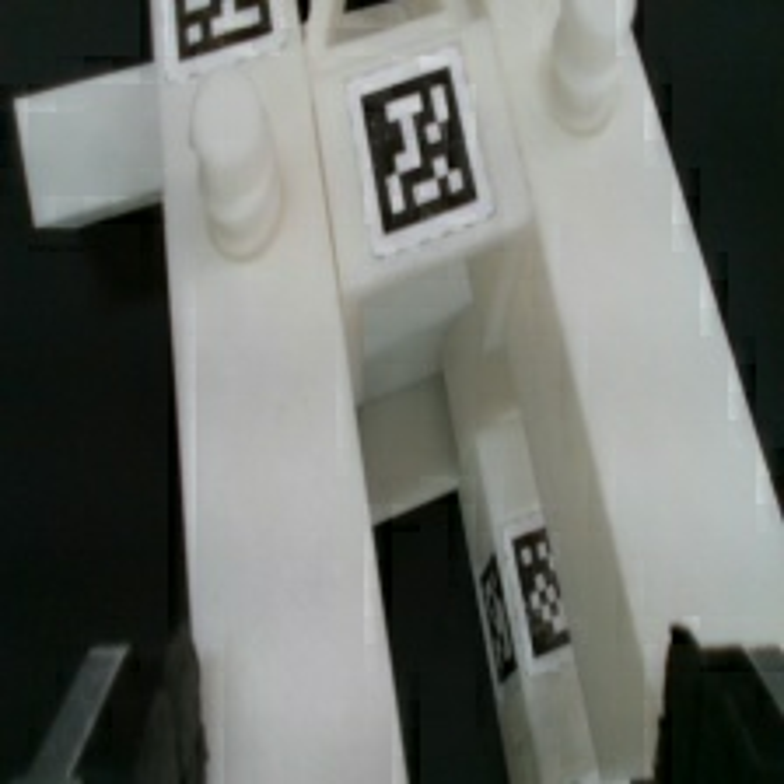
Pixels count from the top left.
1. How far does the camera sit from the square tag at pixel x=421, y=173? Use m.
0.133 m
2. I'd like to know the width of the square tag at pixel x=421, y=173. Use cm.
2.9 cm
